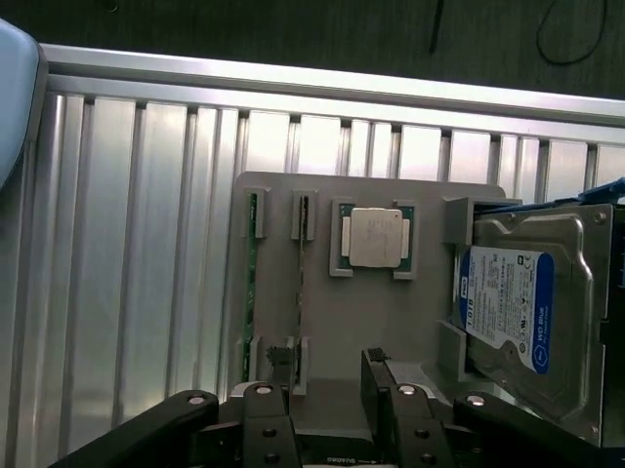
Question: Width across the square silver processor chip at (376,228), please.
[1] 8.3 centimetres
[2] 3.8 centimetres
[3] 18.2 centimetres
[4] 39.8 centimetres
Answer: 2

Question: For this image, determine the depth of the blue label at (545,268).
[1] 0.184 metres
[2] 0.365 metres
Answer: 1

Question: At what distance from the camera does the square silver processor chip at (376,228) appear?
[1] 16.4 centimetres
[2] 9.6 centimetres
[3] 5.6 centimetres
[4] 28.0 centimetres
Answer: 4

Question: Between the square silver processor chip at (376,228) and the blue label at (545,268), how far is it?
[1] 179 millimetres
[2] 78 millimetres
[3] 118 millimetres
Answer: 3

